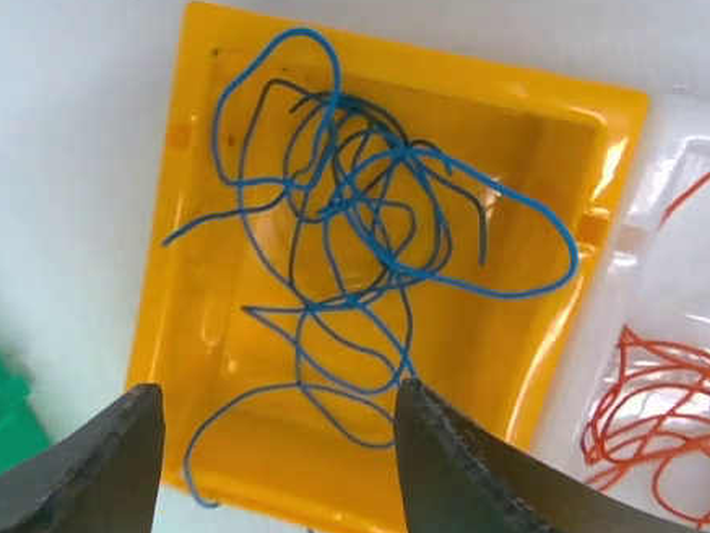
How far past the fingertips, in the pointing direction, is the orange bin at 314,489? Tell me briefly. -> Roughly 3.0 centimeters ahead of the tips.
My fingers vs the orange bin at 314,489: how far apart, left to right? Tell me briefly. -> Approximately 1.6 centimeters to the right.
